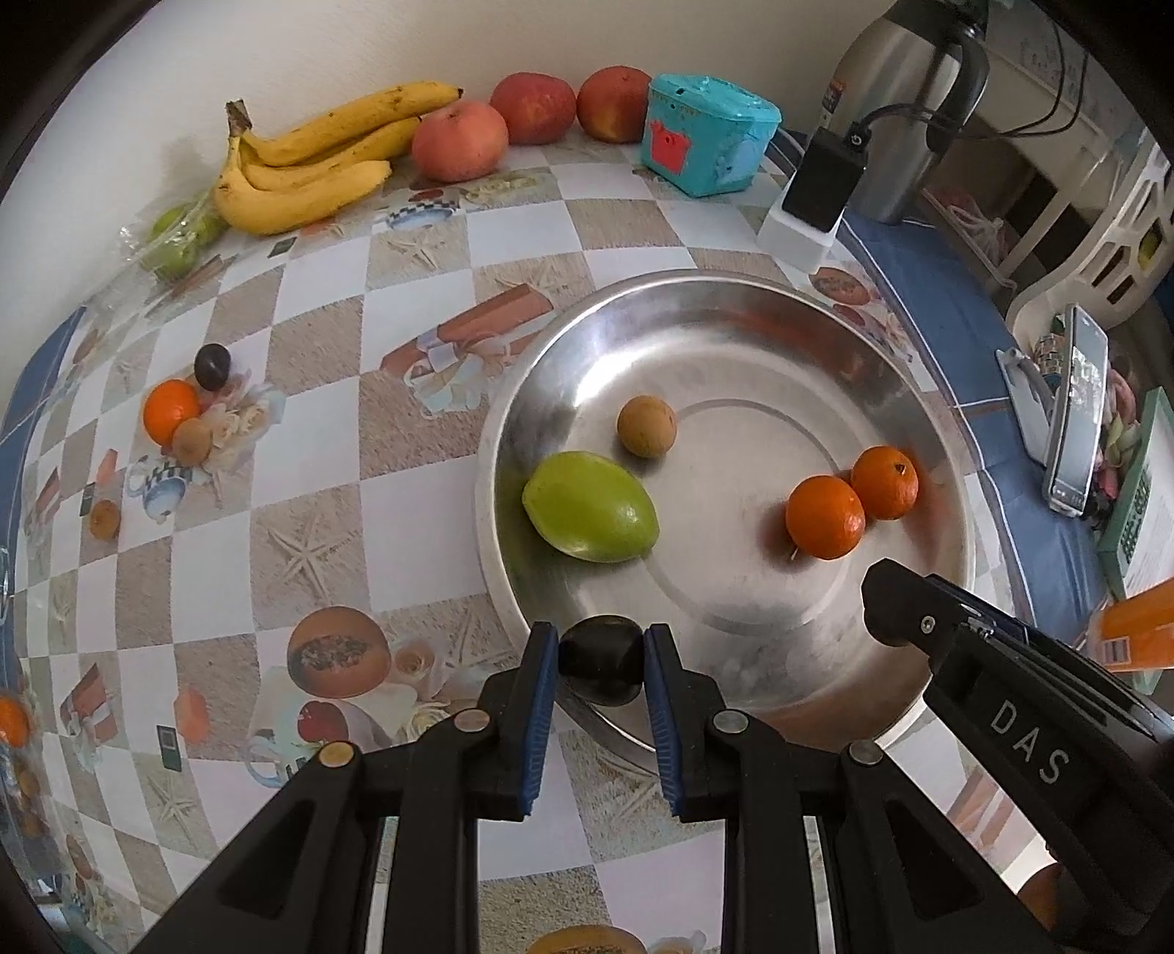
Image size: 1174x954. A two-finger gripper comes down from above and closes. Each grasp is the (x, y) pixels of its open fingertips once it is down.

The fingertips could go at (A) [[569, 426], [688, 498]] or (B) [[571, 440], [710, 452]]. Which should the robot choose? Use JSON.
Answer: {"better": "B", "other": "slips"}

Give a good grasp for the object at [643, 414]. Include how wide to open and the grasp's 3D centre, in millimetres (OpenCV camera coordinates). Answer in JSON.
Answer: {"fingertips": [[593, 418], [693, 455]], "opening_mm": 48, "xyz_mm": [22, -36, 199]}

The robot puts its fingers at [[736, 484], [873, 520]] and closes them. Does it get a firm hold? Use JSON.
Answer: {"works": true}

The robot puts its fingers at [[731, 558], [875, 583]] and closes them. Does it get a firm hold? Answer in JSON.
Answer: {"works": false, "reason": "slips"}

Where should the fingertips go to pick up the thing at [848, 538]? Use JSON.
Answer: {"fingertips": [[781, 469], [839, 582]]}

